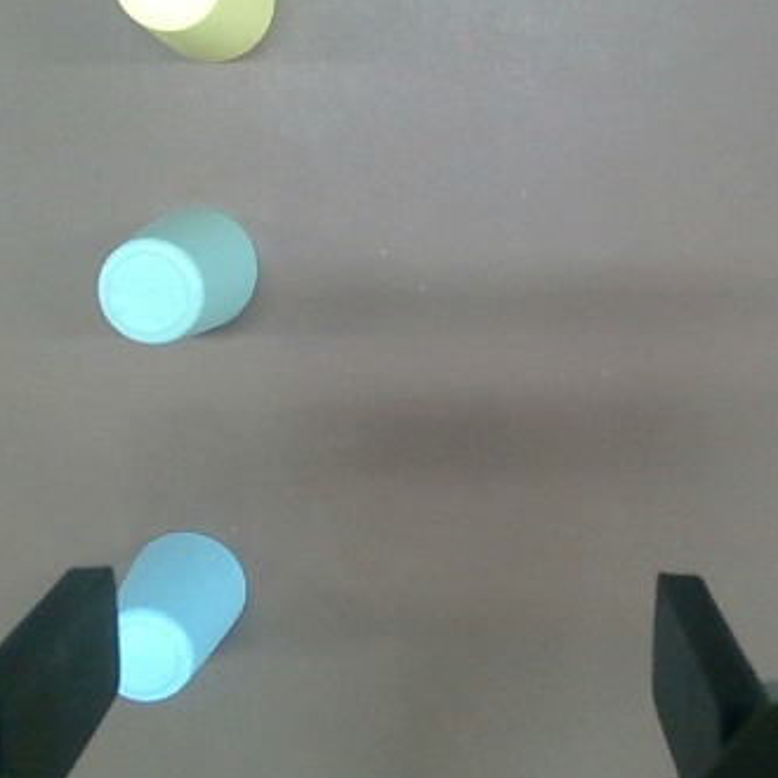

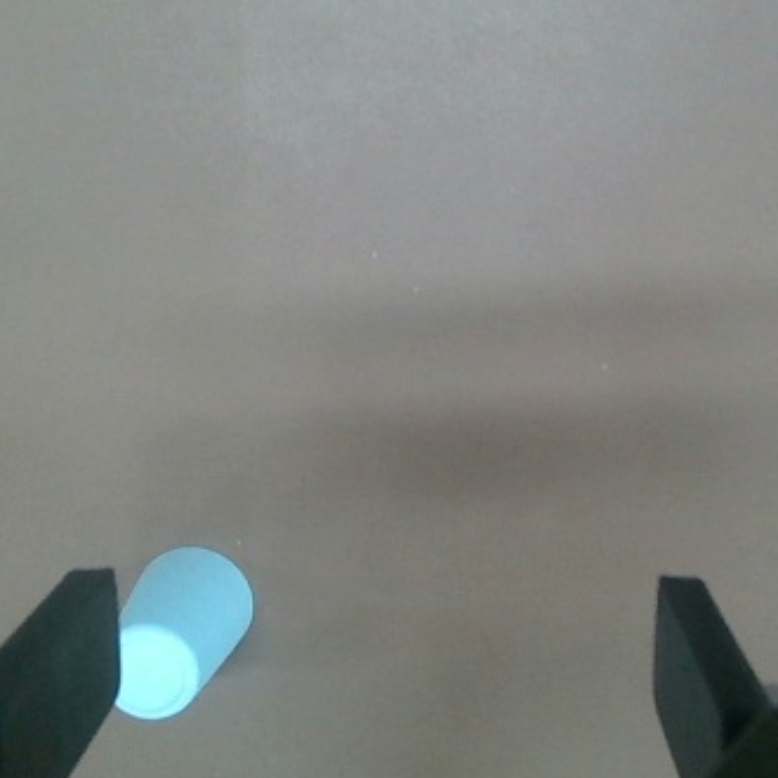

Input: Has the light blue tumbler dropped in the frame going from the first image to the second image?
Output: yes
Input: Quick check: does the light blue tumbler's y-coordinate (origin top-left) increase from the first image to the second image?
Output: yes
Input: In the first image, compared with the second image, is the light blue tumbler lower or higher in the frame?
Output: higher
